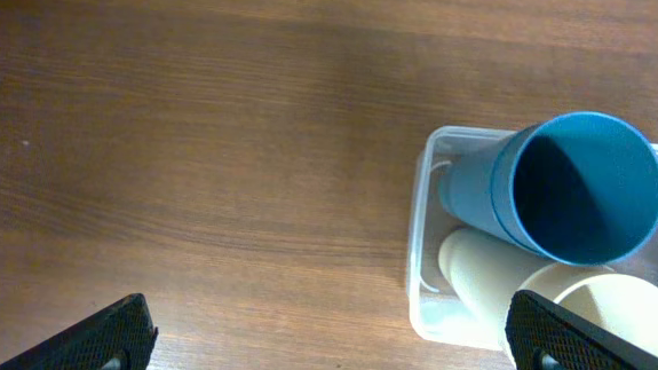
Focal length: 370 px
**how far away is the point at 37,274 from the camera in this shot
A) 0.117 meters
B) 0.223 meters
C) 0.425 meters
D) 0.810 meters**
C

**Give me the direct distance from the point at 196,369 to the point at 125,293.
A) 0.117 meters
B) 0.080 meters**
A

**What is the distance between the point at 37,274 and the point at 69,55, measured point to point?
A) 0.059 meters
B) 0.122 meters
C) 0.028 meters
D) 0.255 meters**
D

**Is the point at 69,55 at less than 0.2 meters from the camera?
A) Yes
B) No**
B

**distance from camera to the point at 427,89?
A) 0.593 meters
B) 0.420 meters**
B

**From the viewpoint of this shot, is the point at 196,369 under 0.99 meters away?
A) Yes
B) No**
A

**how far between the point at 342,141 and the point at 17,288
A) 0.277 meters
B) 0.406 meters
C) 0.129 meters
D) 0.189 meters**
B

